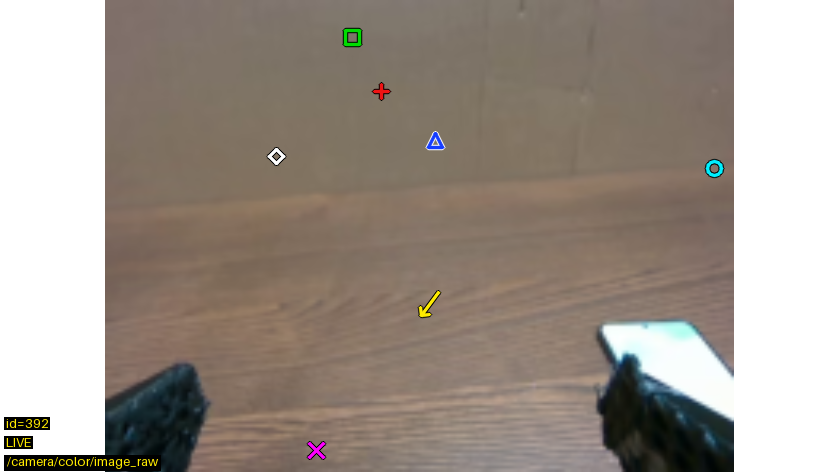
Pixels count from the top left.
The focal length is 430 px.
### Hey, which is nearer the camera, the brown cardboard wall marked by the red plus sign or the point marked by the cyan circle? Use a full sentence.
Of the two, the brown cardboard wall marked by the red plus sign and the point marked by the cyan circle, the one nearest the camera is the brown cardboard wall marked by the red plus sign.

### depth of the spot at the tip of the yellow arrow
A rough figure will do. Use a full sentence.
In this image, the depth of the spot at the tip of the yellow arrow is roughly 37 cm.

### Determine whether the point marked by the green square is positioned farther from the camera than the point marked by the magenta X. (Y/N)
Y.

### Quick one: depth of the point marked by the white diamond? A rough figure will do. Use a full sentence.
From the lens, the point marked by the white diamond is about 59 cm away.

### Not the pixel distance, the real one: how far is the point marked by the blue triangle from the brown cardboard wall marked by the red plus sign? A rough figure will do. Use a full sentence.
Taking depth into account, the point marked by the blue triangle and the brown cardboard wall marked by the red plus sign are 10 cm apart.

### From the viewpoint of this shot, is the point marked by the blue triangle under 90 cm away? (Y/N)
Y.

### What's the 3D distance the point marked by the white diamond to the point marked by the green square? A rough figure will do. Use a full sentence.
The vector from the point marked by the white diamond to the point marked by the green square has a length of 19 cm.

